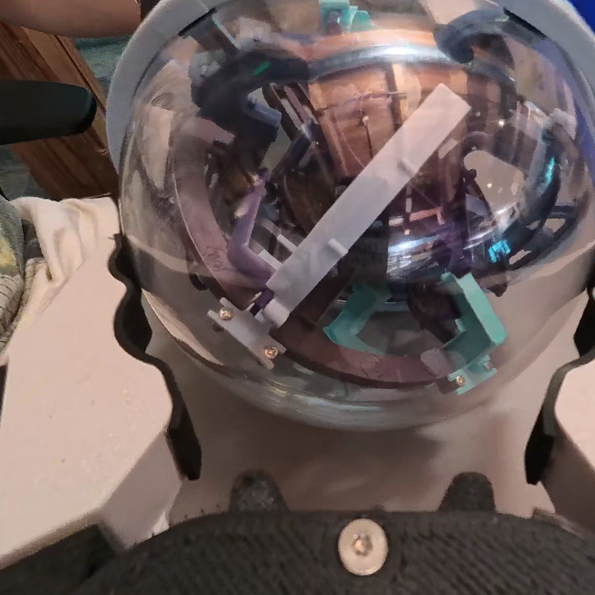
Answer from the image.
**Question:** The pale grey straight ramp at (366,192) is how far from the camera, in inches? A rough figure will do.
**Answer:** about 3 inches

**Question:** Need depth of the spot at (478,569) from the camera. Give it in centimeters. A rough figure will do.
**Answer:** about 5 centimeters

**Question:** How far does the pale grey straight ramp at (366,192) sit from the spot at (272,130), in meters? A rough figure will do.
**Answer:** about 0.03 meters

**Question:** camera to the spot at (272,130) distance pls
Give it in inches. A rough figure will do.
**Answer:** about 4 inches

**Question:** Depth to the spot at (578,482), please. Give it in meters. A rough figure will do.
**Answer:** about 0.06 meters

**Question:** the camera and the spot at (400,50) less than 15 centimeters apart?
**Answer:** yes

